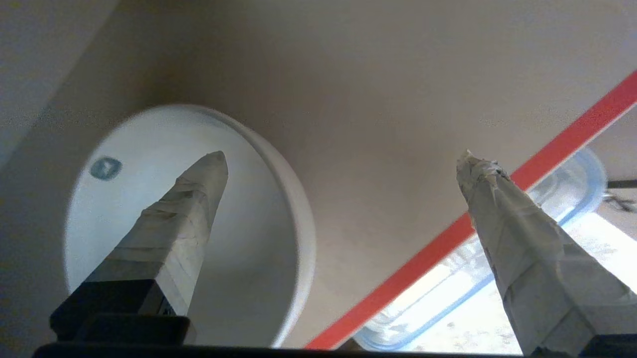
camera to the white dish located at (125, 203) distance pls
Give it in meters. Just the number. 0.163
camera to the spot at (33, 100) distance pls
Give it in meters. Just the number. 0.247
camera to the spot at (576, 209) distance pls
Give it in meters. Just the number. 0.296
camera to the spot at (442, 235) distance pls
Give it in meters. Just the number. 0.154
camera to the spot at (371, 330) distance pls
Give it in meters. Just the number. 0.362
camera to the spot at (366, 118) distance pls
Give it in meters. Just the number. 0.170
